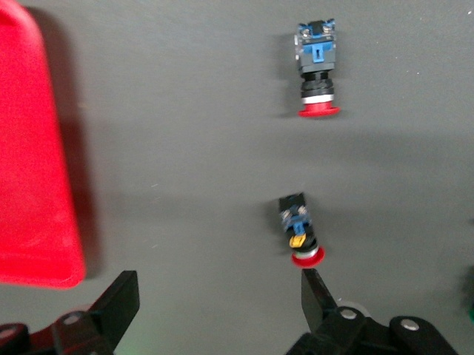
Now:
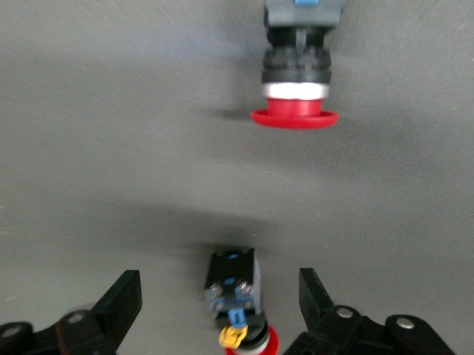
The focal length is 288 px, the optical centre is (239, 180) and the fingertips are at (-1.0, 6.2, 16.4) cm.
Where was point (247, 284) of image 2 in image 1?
[303, 206]
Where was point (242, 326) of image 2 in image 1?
[302, 234]
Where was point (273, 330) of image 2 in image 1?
[320, 246]
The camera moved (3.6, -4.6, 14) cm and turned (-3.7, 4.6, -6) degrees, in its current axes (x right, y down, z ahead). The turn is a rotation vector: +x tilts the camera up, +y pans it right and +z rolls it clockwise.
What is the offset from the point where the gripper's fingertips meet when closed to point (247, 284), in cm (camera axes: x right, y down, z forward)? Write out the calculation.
Match in image 1: (303, 206)
Lens distortion: small
Without the rotation = (303, 206) rotated by (3.7, -4.6, 6) degrees = (277, 192)
Shift in y = 192 − 284 = -92 px
Pixels from centre = 192 − 180 = 12 px
Depth = (focal length × move down − pixels from centre × move ahead) ÷ shift = (288 × (-4.6) − 12 × 14) ÷ (-92) = (-1324.8 − 168) ÷ (-92) = -1492.8 ÷ (-92) = 16.2 cm
Right of the camera = (x − centre x) × depth ÷ focal length = (247 − 239) × 16.2 ÷ 288 = 0.4 cm
Down from the camera = (y − centre y) × depth ÷ focal length = (284 − 180) × 16.2 ÷ 288 = 5.8 cm
Offset = (right, down, depth) − fingertips = (0.4, 5.8, 16.2) − (-1.0, 6.2, 16.4) = (1.4, -0.4, -0.2) cm
Is that point where the fingertips would close? yes
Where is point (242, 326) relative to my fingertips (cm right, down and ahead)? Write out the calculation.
Match in image 1: (302, 234)
Lens distortion: small
Without the rotation = (302, 234) rotated by (3.7, -4.6, 6) degrees = (273, 219)
Shift in y = 219 − 326 = -107 px
Pixels from centre = 219 − 180 = 39 px
Depth = (focal length × move down − pixels from centre × move ahead) ÷ shift = (288 × (-4.6) − 39 × 14) ÷ (-107) = (-1324.8 − 546) ÷ (-107) = -1870.8 ÷ (-107) = 17.5 cm
Right of the camera = (x − centre x) × depth ÷ focal length = (242 − 239) × 17.5 ÷ 288 = 0.2 cm
Down from the camera = (y − centre y) × depth ÷ focal length = (326 − 180) × 17.5 ÷ 288 = 8.9 cm
Offset = (right, down, depth) − fingertips = (0.2, 8.9, 17.5) − (-1.0, 6.2, 16.4) = (1.2, 2.7, 1.1) cm
Is that point where the fingertips would close? no
